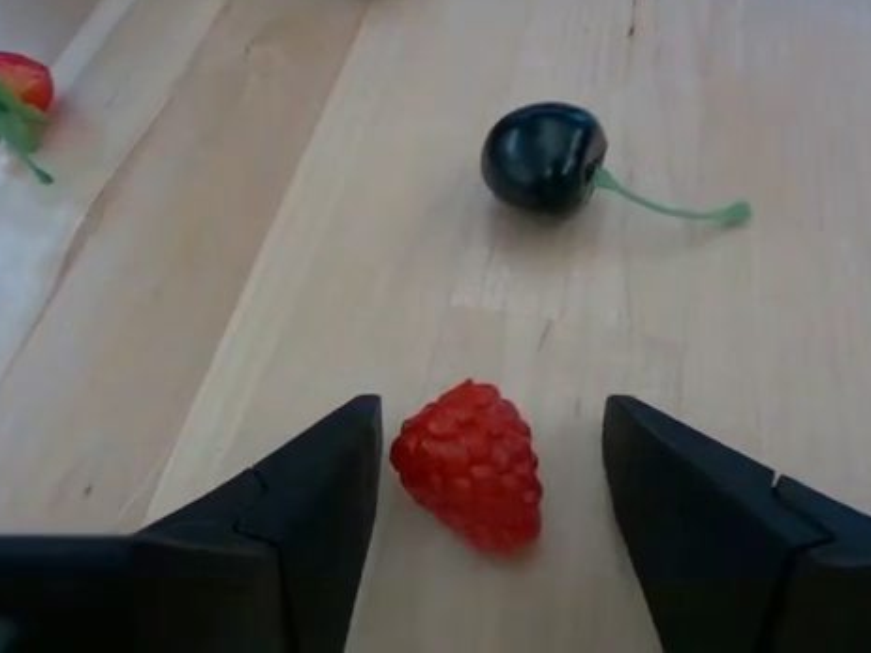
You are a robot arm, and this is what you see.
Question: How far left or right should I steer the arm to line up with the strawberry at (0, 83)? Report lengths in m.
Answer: left by 0.123

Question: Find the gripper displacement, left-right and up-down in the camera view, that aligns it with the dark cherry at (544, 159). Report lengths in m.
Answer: right by 0.010 and up by 0.045

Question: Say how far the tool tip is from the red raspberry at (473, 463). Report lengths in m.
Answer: 0.014

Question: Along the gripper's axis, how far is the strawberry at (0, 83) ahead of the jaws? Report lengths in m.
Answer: 0.069

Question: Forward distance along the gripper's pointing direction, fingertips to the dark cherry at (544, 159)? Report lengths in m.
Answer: 0.025

